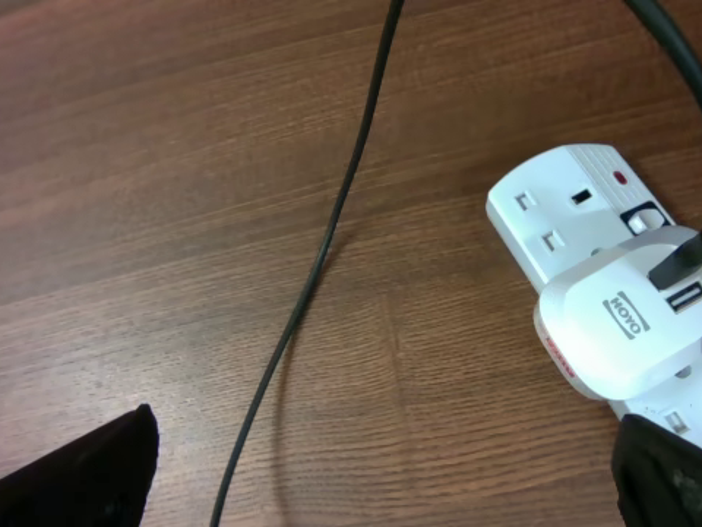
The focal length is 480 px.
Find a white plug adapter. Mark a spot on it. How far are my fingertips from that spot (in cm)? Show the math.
Where the fingertips would meet: at (384, 436), depth ≈ 9.5 cm
White plug adapter: at (626, 331), depth ≈ 16.3 cm
Ahead = object depth - fingertip depth = 16.3 - 9.5 = 6.8 cm
Right of the fingertips ≈ 8.3 cm
Down from the fingertips ≈ -1.1 cm
Straight-line distance = sqrt(ahead^2 + right^2 + down^2) = sqrt(6.8^2 + 8.3^2 + (-1.1)^2) = 10.8 cm
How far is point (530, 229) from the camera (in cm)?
21.2
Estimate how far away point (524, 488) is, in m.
0.21
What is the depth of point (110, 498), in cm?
8.0
